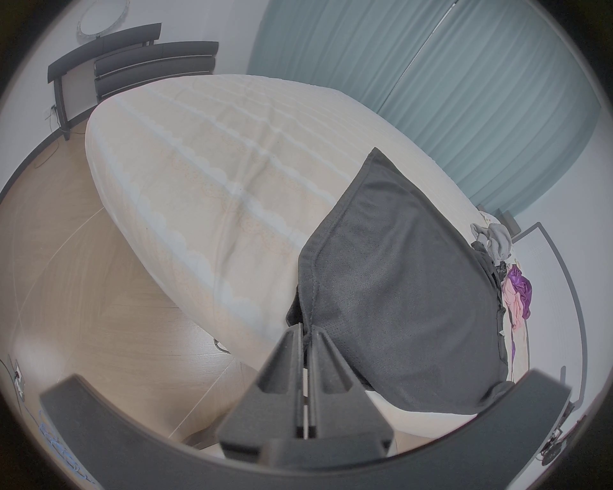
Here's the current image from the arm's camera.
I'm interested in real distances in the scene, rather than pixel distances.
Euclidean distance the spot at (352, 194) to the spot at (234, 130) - 0.199 m
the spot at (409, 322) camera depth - 0.150 m
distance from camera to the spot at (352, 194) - 0.223 m
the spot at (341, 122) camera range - 0.403 m
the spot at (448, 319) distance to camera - 0.178 m
